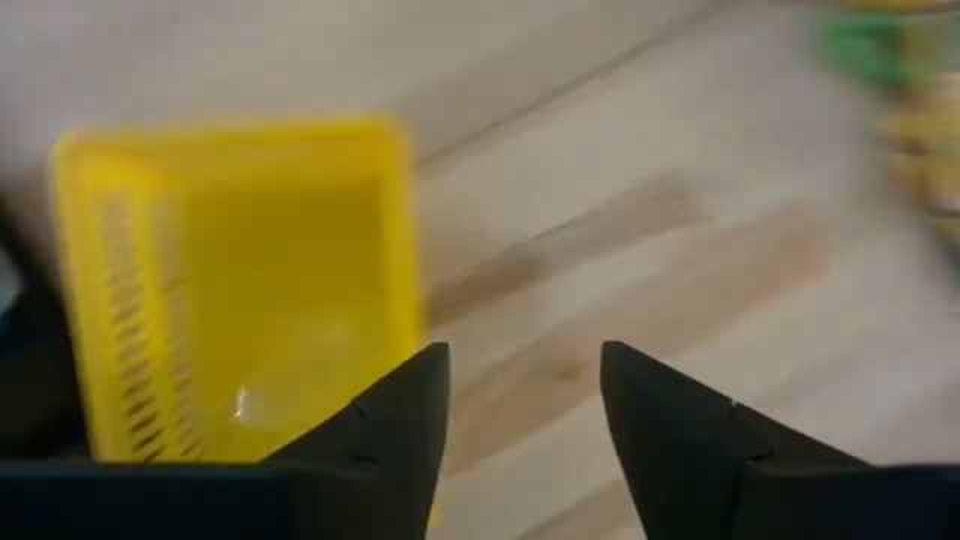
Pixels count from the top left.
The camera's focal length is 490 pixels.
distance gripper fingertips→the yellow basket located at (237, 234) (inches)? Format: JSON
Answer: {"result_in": 6.5}
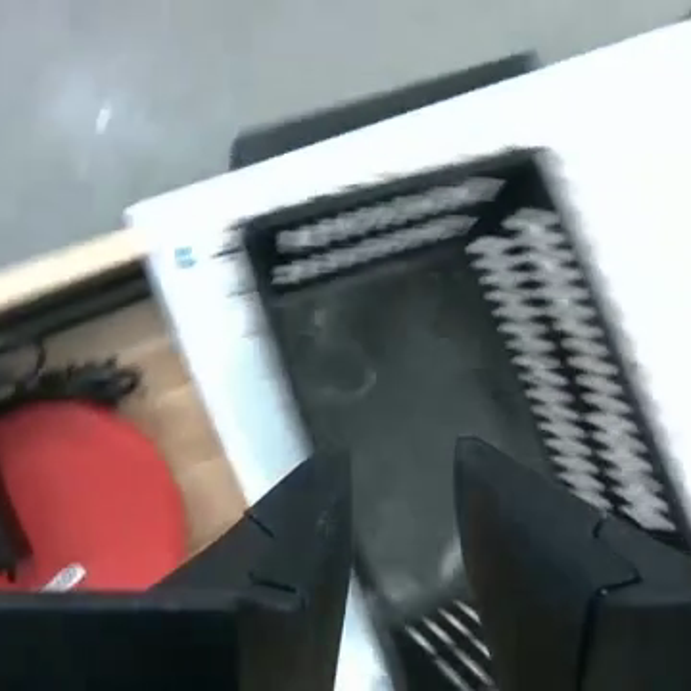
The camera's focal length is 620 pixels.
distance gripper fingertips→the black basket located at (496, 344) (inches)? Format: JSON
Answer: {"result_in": 5.9}
